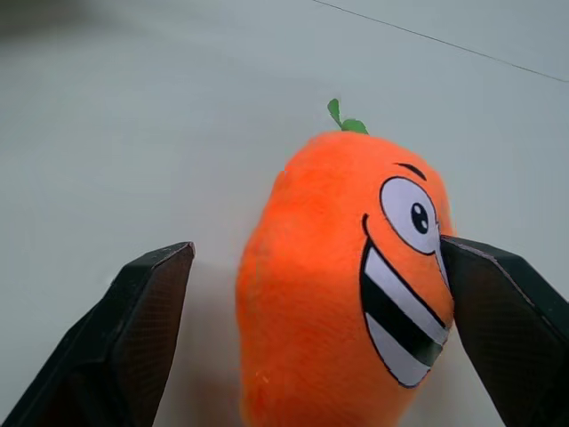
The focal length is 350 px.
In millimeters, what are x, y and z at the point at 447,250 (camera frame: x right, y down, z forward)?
(44, 9, 92)

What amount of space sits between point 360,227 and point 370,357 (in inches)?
1.13

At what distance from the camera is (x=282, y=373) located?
0.242ft

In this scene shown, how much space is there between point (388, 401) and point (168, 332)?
5.0 centimetres

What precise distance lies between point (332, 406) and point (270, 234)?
41mm

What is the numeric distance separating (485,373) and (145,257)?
79 mm

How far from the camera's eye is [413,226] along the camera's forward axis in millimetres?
90

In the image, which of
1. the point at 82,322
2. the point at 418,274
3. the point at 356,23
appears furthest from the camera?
the point at 356,23

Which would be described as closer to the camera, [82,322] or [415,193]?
[82,322]

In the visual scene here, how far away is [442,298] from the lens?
8.5cm

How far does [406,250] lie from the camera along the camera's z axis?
0.084m

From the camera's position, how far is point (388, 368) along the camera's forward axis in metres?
0.076

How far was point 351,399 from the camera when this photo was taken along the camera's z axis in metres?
0.072

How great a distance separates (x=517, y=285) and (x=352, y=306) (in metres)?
0.032

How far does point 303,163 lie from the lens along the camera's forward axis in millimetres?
102

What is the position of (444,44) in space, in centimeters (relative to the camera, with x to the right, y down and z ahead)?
(12.8, -13.4, 27.3)

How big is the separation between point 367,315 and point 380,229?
0.069 ft

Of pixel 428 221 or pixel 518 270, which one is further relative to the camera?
pixel 428 221

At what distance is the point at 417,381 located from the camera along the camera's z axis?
0.263 ft

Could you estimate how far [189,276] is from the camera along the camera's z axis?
0.100 meters

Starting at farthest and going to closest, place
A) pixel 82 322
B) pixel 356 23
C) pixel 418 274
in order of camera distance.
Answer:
pixel 356 23, pixel 418 274, pixel 82 322

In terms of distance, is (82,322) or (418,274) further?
(418,274)

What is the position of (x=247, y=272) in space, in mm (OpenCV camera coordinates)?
(-8, 15, 88)
